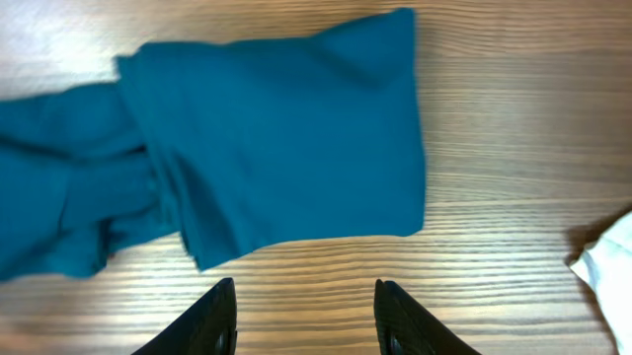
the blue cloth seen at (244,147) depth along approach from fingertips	15.2 cm.
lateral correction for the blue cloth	Left 5.2 cm.
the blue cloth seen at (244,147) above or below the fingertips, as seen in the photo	Above.
